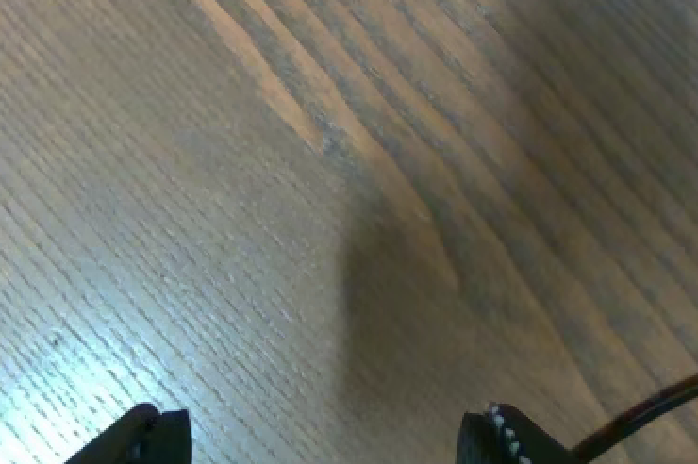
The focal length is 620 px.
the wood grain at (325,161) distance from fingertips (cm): 10.8
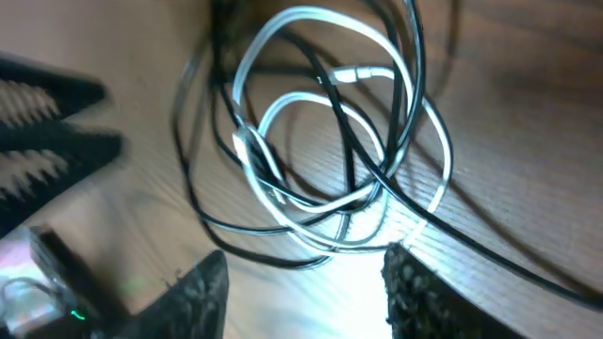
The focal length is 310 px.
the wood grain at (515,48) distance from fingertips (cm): 13.4
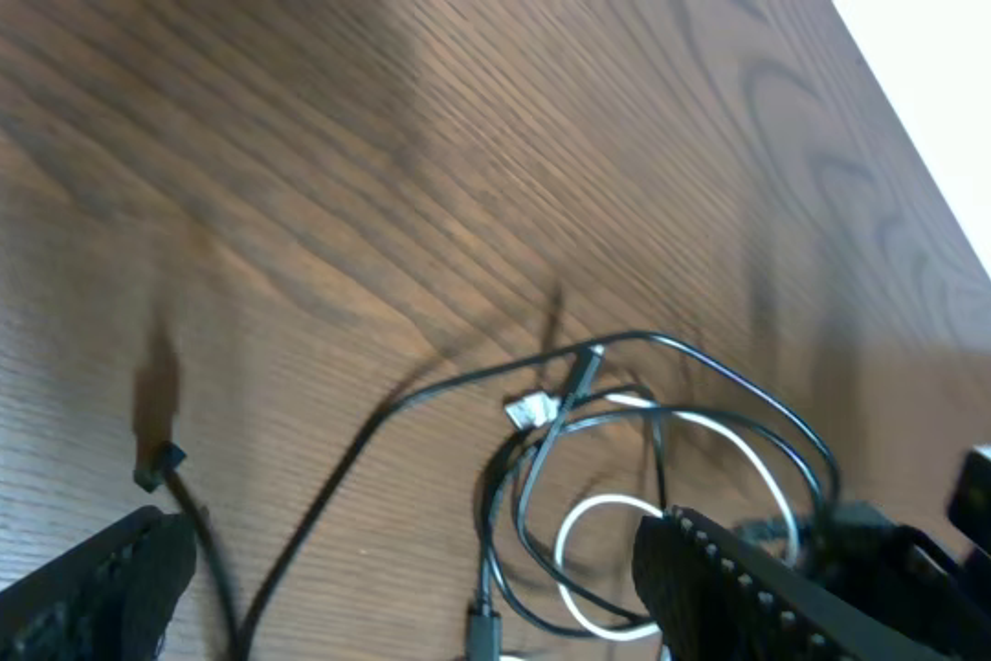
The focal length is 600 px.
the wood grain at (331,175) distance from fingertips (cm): 16.0
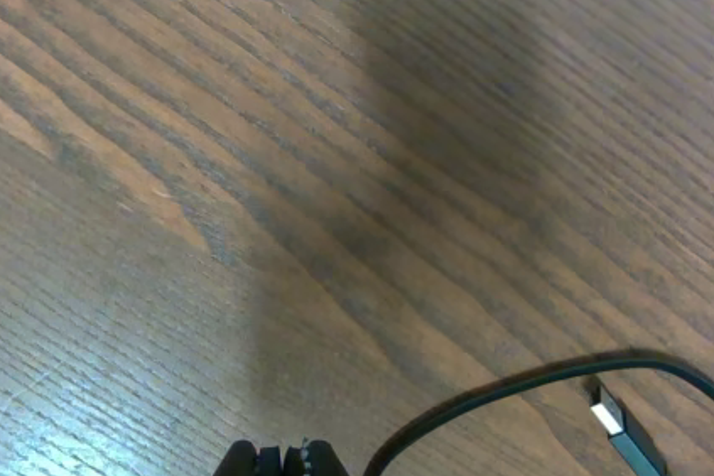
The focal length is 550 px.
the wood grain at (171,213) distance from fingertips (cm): 11.2
